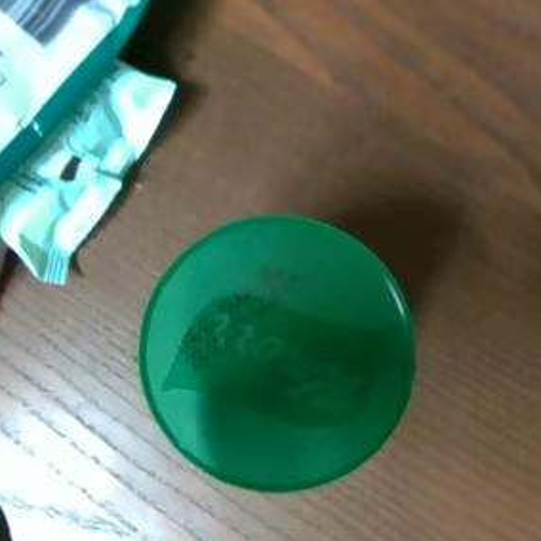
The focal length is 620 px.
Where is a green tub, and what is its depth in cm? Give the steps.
Location: (279, 353)
Edge pixels: (140, 354), (414, 354)
Span in pixels = 414 - 140 = 274 px
Actual span ≈ 6.0 cm
Distance from the camera = focal length * actual span / span in pixels = 620 * 6.0 / 274 = 13.6 cm
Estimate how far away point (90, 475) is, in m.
0.229
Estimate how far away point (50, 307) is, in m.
0.230
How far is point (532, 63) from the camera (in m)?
0.225
